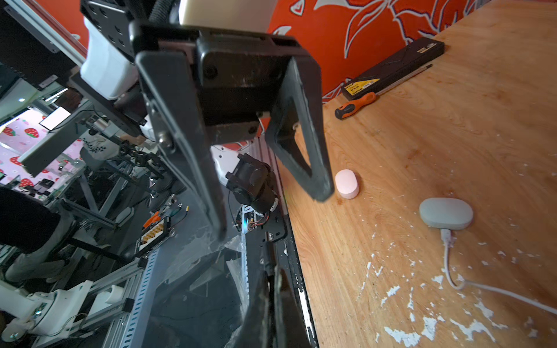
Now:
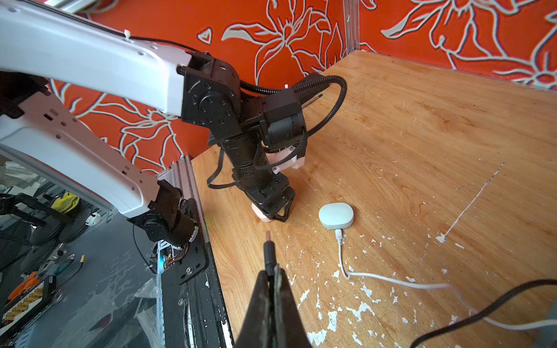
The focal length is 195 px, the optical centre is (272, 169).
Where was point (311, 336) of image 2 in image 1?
[399, 334]
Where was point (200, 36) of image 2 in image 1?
[293, 8]
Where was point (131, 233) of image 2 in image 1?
[224, 195]
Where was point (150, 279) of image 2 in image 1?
[237, 235]
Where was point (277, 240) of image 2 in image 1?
[361, 226]
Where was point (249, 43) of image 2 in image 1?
[344, 9]
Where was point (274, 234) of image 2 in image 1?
[358, 220]
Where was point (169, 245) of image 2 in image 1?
[252, 211]
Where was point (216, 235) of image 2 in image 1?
[295, 209]
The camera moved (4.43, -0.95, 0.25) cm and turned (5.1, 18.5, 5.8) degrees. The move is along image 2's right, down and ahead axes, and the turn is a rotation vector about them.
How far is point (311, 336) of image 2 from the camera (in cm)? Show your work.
Same point in image 1: (399, 334)
Lens distortion: small, but non-square pixels can throw off triangulation
Depth by eye ≈ 27.6 cm
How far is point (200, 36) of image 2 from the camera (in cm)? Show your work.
Same point in image 1: (293, 8)
Lens distortion: small, but non-square pixels can throw off triangulation
Depth by eye ≈ 54.1 cm
